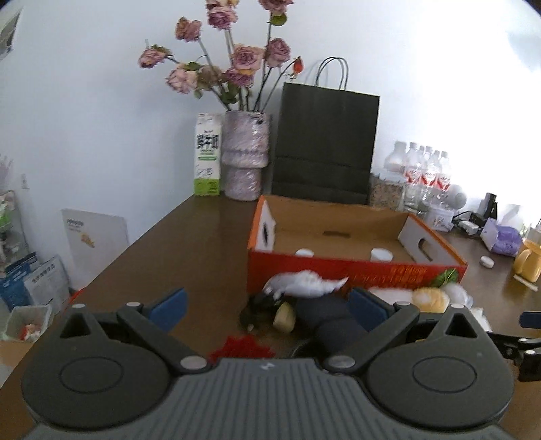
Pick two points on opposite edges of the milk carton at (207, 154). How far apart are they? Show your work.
Physical span ≈ 7.2 cm
Opposite edges: (194, 154), (220, 155)
Apparent span = √((220 - 194)² + (155 - 154)²) = 26 px
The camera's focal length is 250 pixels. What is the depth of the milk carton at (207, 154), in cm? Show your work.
Distance from the camera = focal length · physical span / apparent span = 250 · 7.2 / 26 = 69.2 cm
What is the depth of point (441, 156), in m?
0.65
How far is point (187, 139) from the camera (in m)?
0.76
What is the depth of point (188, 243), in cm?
45.0
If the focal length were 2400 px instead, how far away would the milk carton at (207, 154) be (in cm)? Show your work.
Distance from the camera = focal length · physical span / apparent span = 2400 · 7.2 / 26 = 664.6 cm
